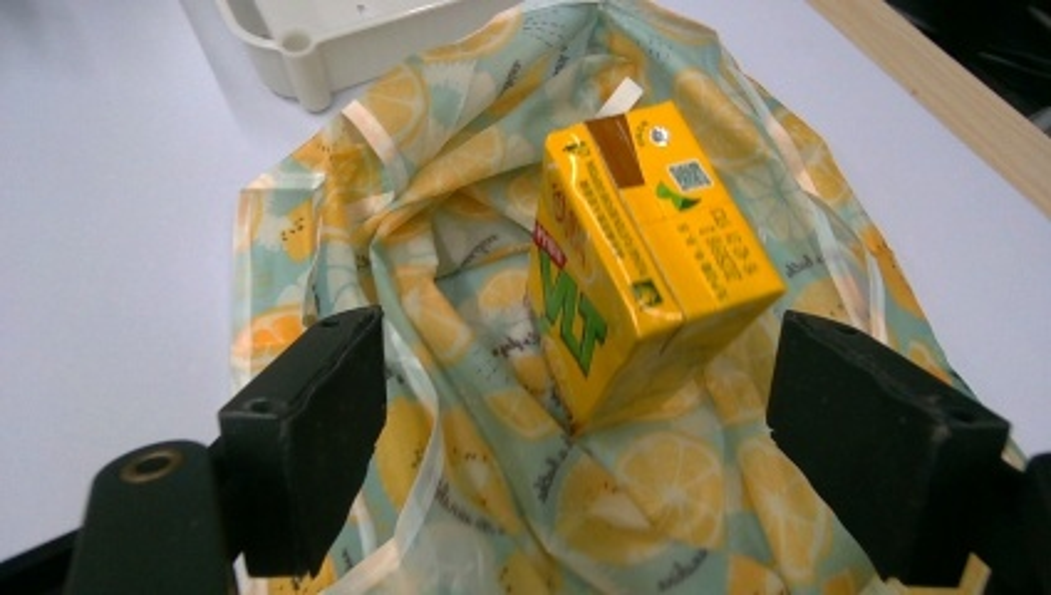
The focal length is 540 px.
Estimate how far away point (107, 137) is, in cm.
26.1
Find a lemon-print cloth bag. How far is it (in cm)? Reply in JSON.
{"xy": [658, 502], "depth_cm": 20.2}
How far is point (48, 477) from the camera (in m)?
0.194
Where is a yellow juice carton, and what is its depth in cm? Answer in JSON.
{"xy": [655, 278], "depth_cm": 12.7}
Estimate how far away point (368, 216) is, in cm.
20.6
